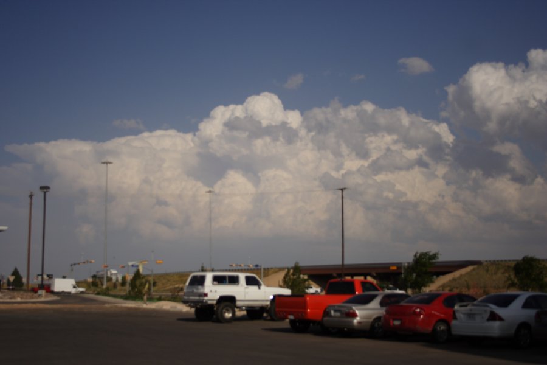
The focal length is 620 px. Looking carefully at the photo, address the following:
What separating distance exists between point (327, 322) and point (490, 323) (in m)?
5.77

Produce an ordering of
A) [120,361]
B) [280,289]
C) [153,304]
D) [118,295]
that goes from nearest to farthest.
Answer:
[120,361], [280,289], [153,304], [118,295]

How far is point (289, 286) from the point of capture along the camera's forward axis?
54.0 meters

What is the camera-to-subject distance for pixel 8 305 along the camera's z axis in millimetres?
43906

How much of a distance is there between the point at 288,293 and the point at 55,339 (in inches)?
547

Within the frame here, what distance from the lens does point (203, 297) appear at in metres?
28.1

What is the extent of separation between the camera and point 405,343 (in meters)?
19.2

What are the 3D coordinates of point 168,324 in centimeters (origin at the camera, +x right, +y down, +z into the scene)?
(-447, 602, 2650)

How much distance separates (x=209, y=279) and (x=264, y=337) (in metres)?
8.32

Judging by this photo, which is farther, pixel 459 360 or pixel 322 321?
pixel 322 321

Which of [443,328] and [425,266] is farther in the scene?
[425,266]

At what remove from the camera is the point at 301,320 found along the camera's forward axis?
23031mm

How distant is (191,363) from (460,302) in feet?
31.7

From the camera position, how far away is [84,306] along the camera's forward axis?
143 ft

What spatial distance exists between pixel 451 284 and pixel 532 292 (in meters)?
58.3

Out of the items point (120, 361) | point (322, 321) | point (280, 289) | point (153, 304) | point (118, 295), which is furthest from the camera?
point (118, 295)

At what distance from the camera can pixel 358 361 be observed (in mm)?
14406

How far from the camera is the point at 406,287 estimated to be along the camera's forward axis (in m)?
48.2

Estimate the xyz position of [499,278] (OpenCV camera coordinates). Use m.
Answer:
(26.66, 11.30, 73.75)

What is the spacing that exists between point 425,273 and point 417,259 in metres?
1.26

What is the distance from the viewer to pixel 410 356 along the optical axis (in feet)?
51.4

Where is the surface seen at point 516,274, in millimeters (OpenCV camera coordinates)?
(16883, 6403, 43438)

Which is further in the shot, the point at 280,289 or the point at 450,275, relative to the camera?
the point at 450,275
